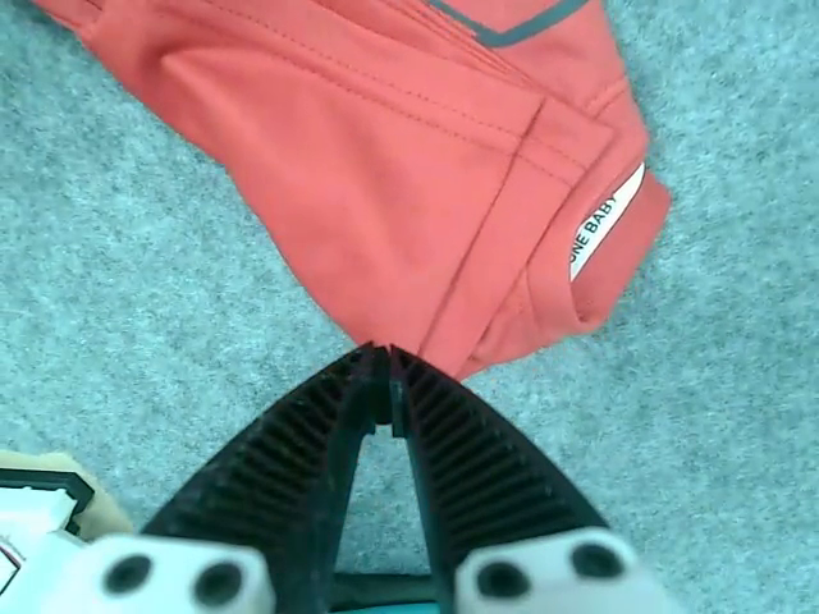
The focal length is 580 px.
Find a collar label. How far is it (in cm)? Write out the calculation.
Location: (602, 230)
Edge pixels: (570, 263), (642, 163)
Size in the image = √((642 - 570)² + (263 - 163)²) = 123 px
Physical size ≈ 3.8 cm
Depth = focal length · physical size / size in the image = 580 · 3.8 / 123 = 17.9 cm
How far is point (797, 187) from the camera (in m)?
0.19
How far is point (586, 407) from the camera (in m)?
0.23
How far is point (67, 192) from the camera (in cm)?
19.9
